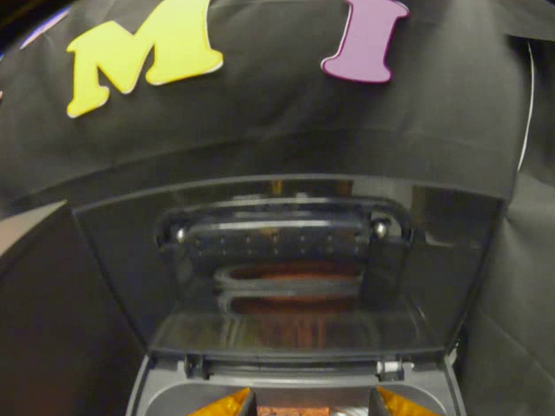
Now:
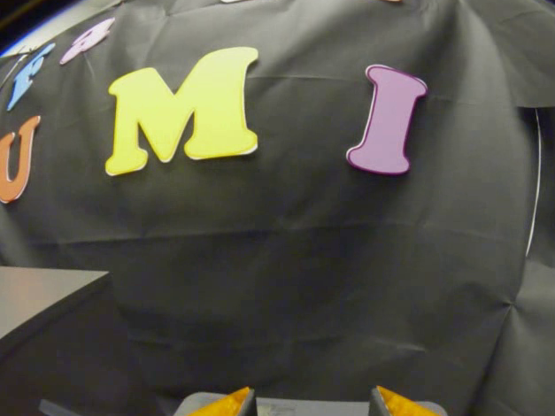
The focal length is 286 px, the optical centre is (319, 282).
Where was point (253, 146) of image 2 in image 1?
[219, 63]
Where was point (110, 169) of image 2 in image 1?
[72, 112]
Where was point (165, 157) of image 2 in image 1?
[126, 88]
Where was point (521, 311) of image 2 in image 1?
[514, 223]
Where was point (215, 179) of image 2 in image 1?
[181, 100]
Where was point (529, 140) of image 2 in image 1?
[521, 65]
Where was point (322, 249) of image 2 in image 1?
[299, 156]
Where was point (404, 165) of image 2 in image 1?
[385, 75]
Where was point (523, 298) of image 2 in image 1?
[516, 211]
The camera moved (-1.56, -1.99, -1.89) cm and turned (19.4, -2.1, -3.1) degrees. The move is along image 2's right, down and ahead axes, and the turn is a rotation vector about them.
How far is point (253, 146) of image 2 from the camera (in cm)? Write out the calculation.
In image 1: (219, 63)
Lens distortion: too large to triangulate
Depth by eye ≈ 48.8 cm
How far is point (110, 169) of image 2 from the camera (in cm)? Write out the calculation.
In image 1: (72, 112)
Lens distortion: too large to triangulate
Depth by eye ≈ 46.1 cm
